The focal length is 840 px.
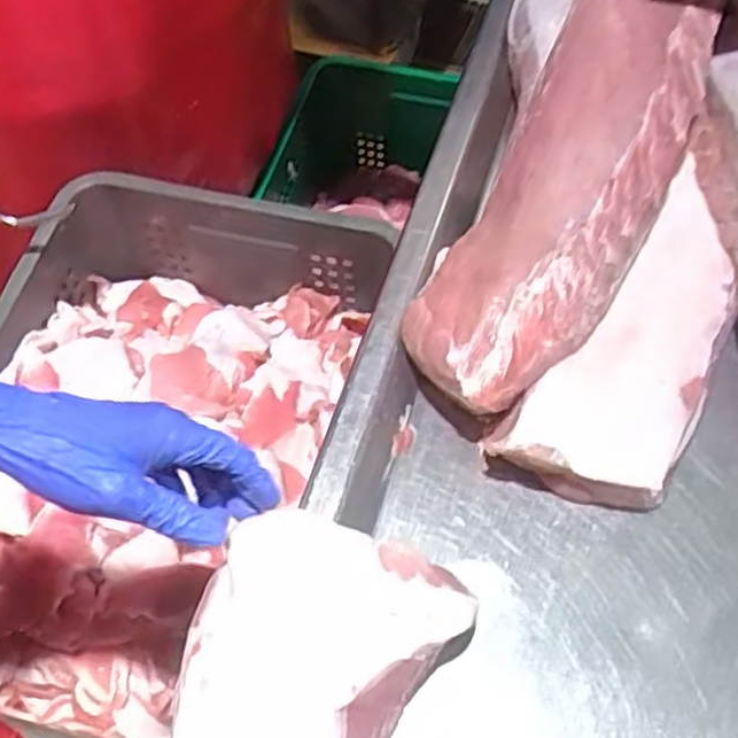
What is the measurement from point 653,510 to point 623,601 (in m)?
0.069

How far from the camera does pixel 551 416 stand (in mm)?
550

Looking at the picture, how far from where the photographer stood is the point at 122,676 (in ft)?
2.255

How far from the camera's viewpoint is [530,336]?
56.5 cm

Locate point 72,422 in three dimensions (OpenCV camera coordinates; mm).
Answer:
(-154, 28, 435)

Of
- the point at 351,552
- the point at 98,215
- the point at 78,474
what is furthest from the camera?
the point at 98,215

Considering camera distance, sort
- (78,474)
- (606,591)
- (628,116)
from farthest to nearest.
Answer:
(628,116)
(606,591)
(78,474)

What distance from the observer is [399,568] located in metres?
0.477

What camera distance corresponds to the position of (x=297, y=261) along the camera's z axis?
2.867 feet

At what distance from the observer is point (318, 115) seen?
4.667 feet

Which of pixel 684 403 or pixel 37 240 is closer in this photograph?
pixel 684 403

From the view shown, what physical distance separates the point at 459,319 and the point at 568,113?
0.185 m

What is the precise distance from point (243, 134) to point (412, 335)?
26.93 inches

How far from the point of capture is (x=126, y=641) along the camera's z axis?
683mm

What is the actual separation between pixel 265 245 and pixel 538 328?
1.267ft

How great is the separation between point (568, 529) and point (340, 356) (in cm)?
37.4

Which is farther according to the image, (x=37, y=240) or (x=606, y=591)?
(x=37, y=240)

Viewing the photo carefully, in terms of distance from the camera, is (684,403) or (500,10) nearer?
(684,403)

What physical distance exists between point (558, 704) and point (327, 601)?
164 millimetres

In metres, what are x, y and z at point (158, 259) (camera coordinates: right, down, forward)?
(-0.230, -0.119, 0.926)

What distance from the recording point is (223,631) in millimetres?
428

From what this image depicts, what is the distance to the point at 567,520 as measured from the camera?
56.4 centimetres

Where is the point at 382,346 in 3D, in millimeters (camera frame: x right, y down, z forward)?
(10, -16, 607)
